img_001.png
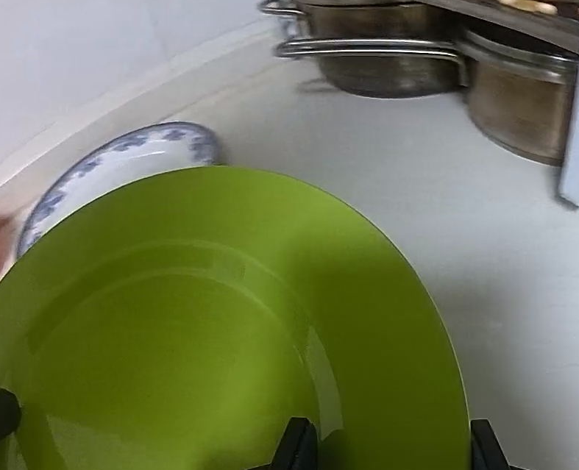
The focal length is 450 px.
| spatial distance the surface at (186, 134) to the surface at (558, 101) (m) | 0.30 |
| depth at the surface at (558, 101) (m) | 0.24 |
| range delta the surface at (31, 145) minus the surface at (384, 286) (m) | 0.29 |
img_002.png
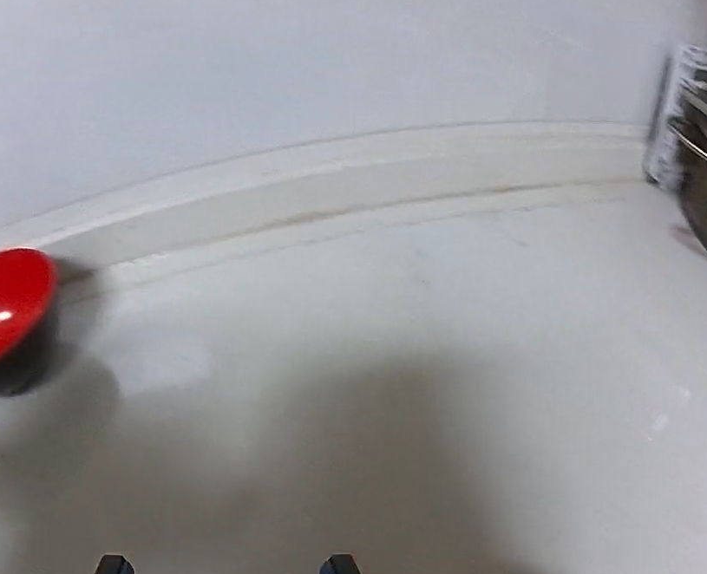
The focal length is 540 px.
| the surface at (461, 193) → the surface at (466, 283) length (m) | 0.11 |
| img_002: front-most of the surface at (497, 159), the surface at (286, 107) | surface at (286, 107) |
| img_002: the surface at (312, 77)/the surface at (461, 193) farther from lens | surface at (461, 193) |
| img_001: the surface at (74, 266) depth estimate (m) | 0.17 |
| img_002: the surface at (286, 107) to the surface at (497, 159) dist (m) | 0.17 |
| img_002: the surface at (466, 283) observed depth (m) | 0.35 |
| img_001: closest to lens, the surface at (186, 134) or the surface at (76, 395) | surface at (76, 395) |
